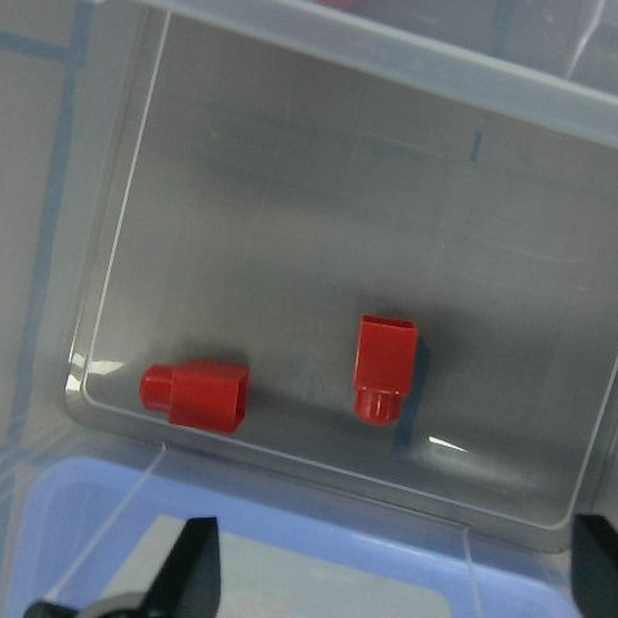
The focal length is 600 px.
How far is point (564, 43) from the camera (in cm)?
33.1
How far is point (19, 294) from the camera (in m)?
0.36
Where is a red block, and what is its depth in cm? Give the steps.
Location: (201, 395)
Edges: (141, 385), (245, 401)
Size in the image = √((245 − 141)² + (401 − 385)²) = 105 px
Real size ≈ 5.9 cm
Depth = focal length × real size / size in the image = 600 × 5.9 / 105 = 33.7 cm
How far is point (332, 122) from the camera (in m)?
0.34
